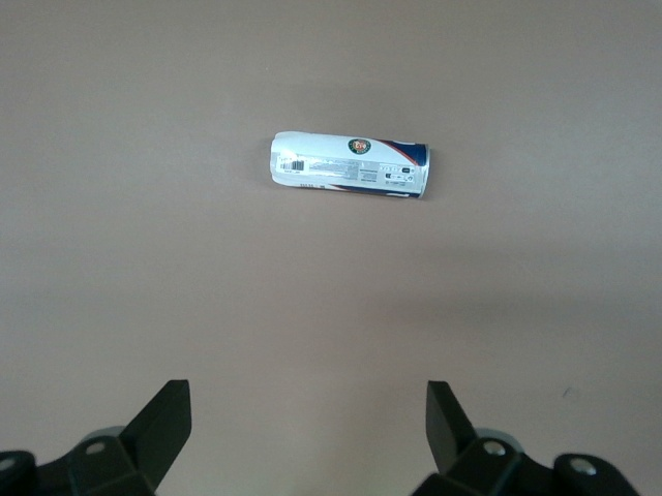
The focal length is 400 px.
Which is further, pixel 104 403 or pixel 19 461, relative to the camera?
pixel 104 403

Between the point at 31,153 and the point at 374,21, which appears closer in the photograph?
the point at 374,21

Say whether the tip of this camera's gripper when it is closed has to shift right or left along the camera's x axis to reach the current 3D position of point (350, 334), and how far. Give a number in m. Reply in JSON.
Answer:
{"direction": "right", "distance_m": 0.035}

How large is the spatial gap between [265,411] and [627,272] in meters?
0.606

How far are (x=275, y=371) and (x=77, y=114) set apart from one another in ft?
1.636

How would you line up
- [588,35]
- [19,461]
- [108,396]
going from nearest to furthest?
[19,461]
[588,35]
[108,396]

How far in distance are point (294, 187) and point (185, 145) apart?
0.575 ft

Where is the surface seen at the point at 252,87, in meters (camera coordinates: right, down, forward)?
(-0.119, -0.243, 0.586)

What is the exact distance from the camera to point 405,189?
538mm

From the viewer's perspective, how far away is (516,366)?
2.063ft

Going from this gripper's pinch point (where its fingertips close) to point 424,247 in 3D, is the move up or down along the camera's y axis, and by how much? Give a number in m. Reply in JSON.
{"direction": "up", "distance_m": 0.070}

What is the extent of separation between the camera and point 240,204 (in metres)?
0.610

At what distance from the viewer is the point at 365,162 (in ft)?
1.704

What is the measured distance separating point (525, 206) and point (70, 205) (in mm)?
696

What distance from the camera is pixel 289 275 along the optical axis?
622mm

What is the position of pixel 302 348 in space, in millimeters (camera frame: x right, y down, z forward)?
(-50, 153, 638)

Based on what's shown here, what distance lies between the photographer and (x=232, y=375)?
0.648 metres

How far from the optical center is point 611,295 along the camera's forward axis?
1.993ft

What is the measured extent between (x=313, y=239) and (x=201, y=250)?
0.579ft

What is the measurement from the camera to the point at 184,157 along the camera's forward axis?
0.603 metres

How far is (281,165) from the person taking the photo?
20.88 inches

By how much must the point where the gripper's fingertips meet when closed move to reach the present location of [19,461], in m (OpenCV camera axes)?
(-0.066, -0.012, -0.068)

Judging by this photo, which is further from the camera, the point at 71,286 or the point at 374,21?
the point at 71,286

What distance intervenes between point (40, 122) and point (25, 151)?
5.2 centimetres

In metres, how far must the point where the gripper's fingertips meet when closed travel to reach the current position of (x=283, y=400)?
0.523

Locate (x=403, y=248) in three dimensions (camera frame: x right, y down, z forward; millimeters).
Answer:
(106, -6, 610)

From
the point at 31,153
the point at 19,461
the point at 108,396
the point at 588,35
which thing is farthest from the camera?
the point at 108,396
